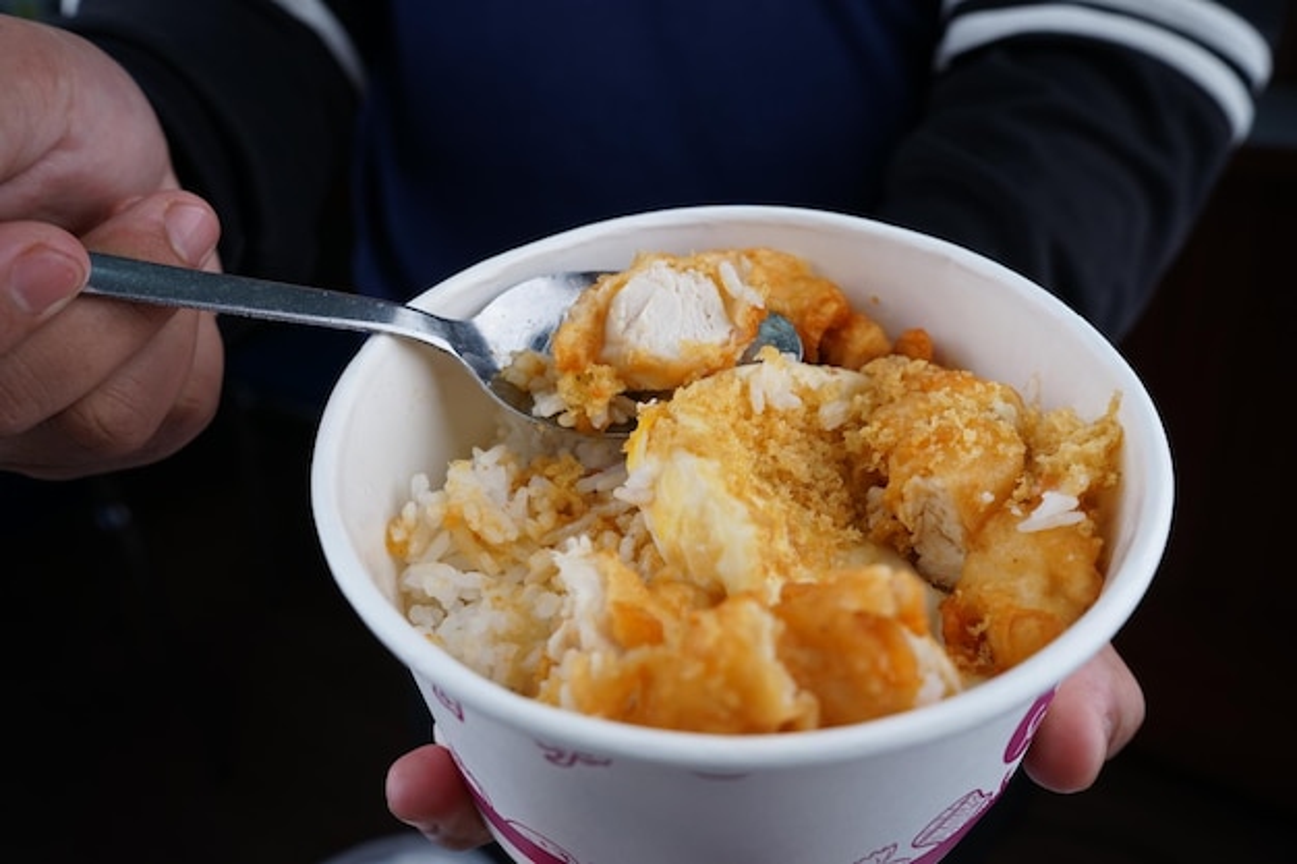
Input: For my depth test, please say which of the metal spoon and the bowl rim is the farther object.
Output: The metal spoon
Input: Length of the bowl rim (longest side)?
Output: 12.7 cm
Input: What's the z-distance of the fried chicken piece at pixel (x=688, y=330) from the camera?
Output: 33.0 cm
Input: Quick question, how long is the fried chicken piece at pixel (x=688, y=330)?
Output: 6.3 cm
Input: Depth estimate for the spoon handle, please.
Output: 32.1 cm
